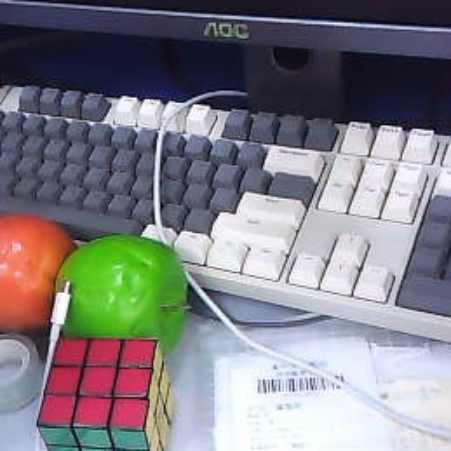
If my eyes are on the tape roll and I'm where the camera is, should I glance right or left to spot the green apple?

Right.

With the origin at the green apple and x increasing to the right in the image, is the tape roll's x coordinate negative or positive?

Negative.

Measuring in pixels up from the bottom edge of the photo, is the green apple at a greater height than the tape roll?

Yes.

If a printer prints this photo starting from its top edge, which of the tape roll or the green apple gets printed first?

The green apple.

